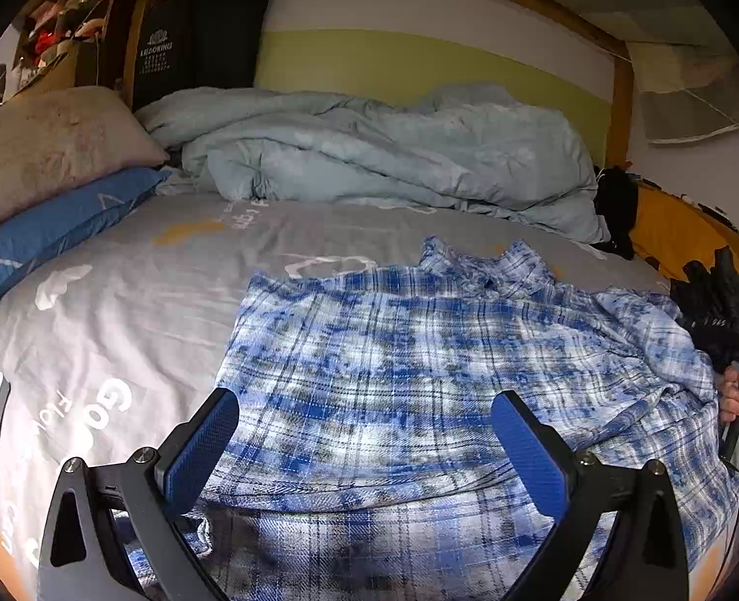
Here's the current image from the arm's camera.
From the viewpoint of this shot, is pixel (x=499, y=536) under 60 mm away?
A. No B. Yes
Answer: A
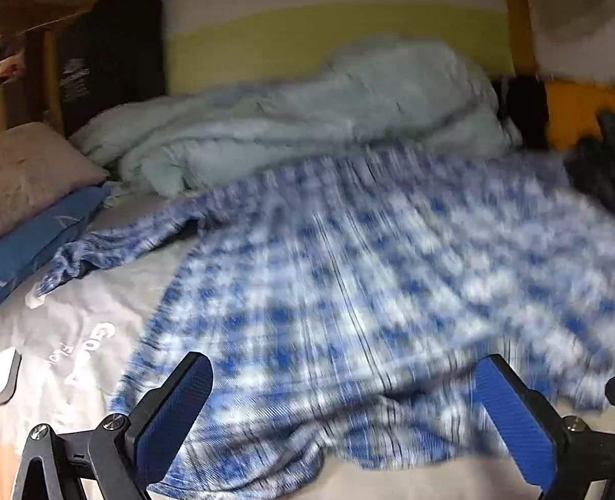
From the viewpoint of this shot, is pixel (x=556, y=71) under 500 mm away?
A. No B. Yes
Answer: A
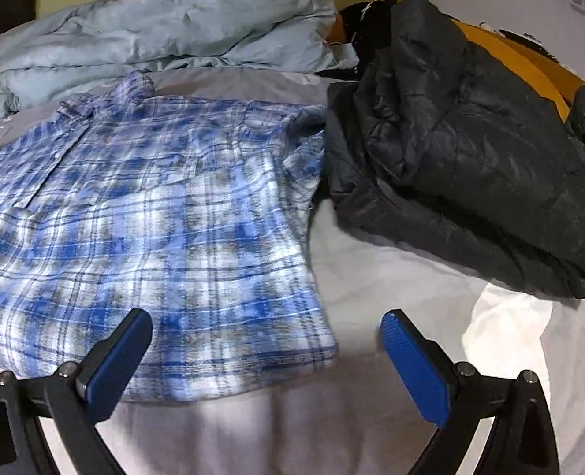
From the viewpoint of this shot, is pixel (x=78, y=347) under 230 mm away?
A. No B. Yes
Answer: B
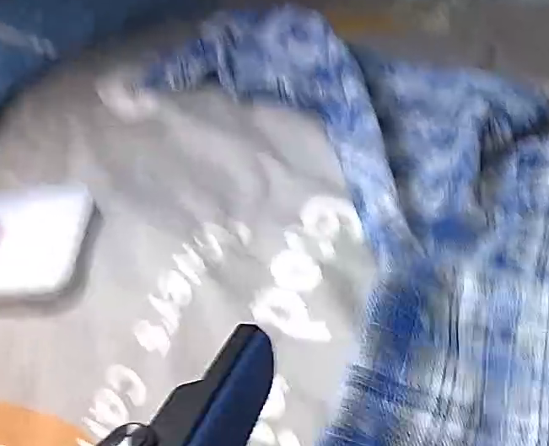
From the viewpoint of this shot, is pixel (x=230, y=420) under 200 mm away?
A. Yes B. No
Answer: A
